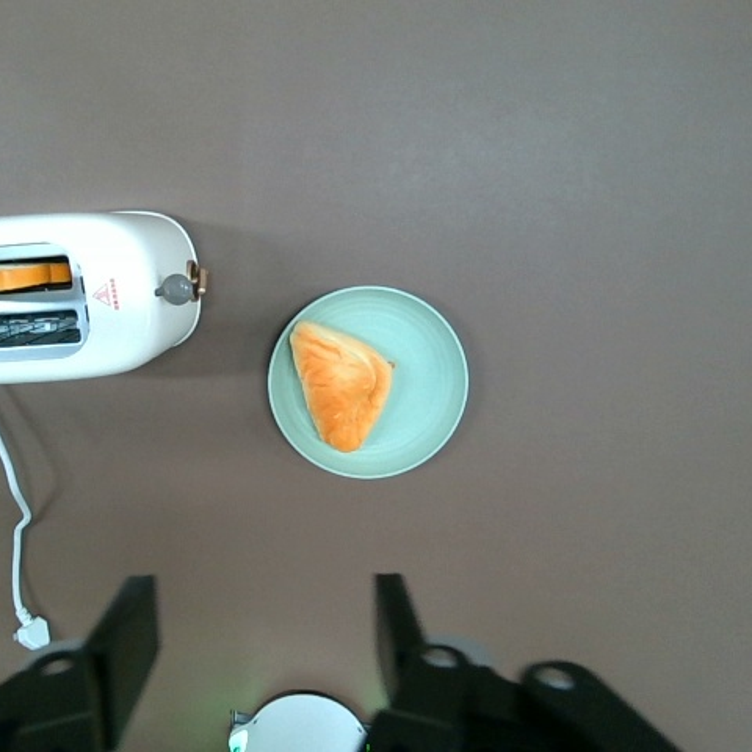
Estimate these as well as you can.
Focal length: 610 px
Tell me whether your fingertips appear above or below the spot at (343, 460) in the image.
below
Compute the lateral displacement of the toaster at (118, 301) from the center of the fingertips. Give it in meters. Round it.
0.14 meters left
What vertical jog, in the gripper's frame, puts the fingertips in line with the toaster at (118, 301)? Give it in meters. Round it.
0.07 meters up
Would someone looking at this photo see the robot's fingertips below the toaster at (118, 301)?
yes
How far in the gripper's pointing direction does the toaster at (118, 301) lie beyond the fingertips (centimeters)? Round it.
32 centimeters
